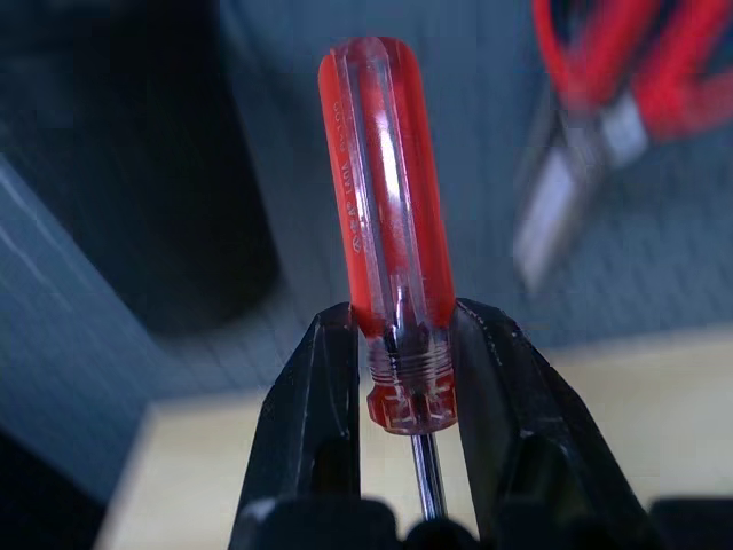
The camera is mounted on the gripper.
From the viewpoint of this photo, the red-handled screwdriver at column 387, row 228 is 9.9 cm away.
The actual distance between the surface at column 672, row 267 and the red-handled screwdriver at column 387, row 228 is close to 24.4 cm.
In camera coordinates, the surface at column 467, row 152 has a depth of 21.8 cm.
Measured in 3D, the distance from the surface at column 375, row 413 to the surface at column 671, row 348 is 30.0 cm.
The distance from the surface at column 268, row 186 to the surface at column 467, row 152 is 10.0 cm.
Seen from the camera, the surface at column 671, row 348 lies further off than the surface at column 672, row 267 by about 4.9 cm.
Seen from the camera, the surface at column 297, row 186 lies at a depth of 22.8 cm.
The direct distance between the surface at column 297, row 186 and the surface at column 481, row 377 works out to 17.1 cm.
